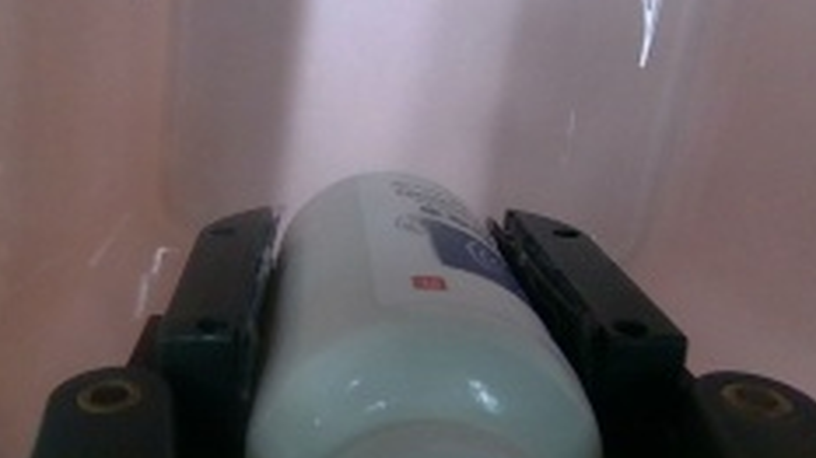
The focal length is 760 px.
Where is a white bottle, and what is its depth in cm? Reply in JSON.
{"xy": [422, 456], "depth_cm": 6.2}
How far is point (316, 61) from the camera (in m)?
0.21
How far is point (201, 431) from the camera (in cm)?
7.5
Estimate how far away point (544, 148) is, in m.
0.22
